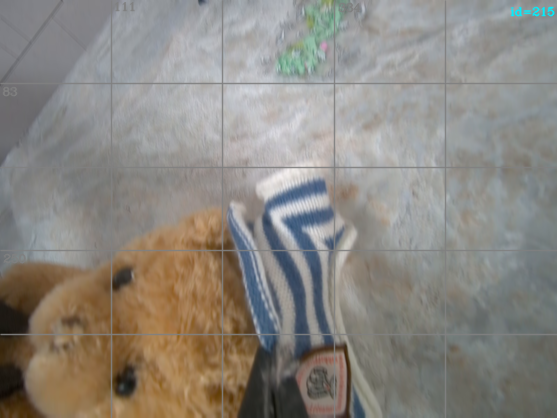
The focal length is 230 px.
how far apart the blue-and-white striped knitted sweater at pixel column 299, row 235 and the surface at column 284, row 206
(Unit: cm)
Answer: It's about 1.5 centimetres.
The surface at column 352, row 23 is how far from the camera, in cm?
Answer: Depth: 25.0 centimetres.
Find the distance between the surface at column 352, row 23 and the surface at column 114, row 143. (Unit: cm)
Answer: I get 32.2 centimetres.
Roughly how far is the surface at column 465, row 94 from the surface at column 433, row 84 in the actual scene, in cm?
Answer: Around 2.4 centimetres, point to point.
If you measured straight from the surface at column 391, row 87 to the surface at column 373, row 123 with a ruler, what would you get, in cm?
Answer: I'd say 3.4 centimetres.
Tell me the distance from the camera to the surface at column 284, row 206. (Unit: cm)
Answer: 11.4 centimetres or so.
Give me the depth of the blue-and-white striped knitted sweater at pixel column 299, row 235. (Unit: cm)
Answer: I'd estimate 11.0 centimetres.
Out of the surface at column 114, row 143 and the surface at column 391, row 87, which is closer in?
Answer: Pretty sure it's the surface at column 391, row 87.
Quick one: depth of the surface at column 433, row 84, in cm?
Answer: It's roughly 20.5 centimetres from the lens.
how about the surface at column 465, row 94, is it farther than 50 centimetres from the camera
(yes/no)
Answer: No.
